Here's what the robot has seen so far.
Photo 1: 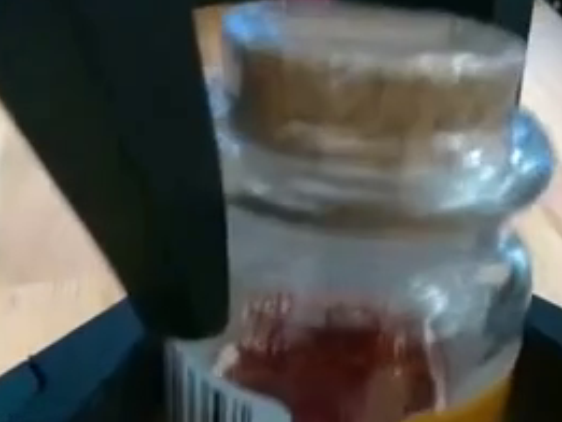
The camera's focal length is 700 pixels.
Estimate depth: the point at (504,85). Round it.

6 centimeters

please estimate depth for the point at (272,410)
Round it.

7 centimeters

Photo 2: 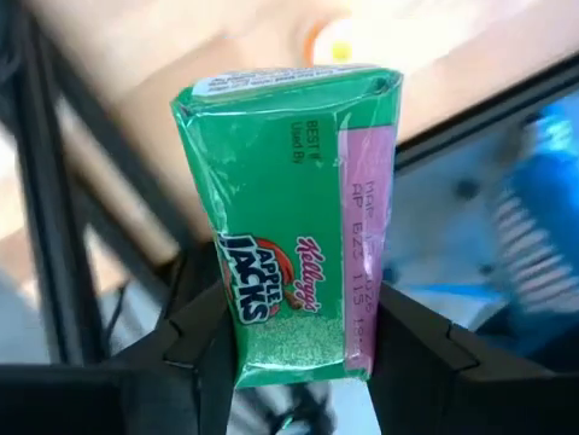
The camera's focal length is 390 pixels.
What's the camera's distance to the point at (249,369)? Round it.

9 centimeters

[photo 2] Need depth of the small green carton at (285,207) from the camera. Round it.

7 centimeters

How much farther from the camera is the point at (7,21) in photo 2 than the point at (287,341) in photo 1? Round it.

17 centimeters

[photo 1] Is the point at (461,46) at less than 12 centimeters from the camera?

yes

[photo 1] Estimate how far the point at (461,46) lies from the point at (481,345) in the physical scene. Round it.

3 centimeters

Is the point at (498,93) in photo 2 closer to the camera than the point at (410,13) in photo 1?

no

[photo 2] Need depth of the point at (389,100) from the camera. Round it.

7 centimeters

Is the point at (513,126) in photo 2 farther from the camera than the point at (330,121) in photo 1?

yes

